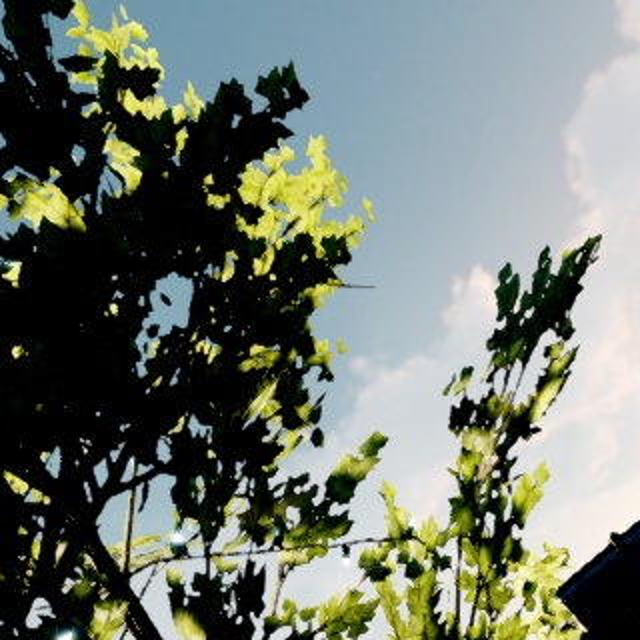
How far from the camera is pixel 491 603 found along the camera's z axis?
5574mm

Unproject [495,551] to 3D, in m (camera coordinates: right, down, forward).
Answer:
(1.32, 1.74, 4.46)

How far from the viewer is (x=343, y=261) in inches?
161

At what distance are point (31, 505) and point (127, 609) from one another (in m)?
1.31

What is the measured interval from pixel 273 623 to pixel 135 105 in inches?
164

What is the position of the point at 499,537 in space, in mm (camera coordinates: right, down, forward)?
(1360, 1650, 4509)

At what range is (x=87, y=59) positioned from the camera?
106 inches

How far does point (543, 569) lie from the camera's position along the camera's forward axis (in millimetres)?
5712

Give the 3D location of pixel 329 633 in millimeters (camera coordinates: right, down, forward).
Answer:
(50, 1937, 3693)

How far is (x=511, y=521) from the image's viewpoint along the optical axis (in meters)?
4.62

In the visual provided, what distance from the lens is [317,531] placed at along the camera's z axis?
14.2ft

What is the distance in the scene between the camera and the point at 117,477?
3091mm

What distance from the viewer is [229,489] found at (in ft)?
12.3

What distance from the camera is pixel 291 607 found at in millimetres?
3980
